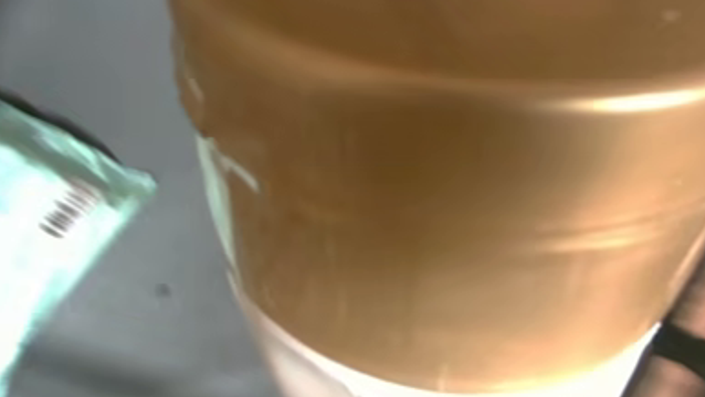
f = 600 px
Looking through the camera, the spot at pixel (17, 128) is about 10.7 inches away.
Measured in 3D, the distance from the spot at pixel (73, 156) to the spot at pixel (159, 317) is 3.4 inches.
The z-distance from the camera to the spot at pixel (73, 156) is 10.9 inches.
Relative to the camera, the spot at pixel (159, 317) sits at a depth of 12.1 inches.
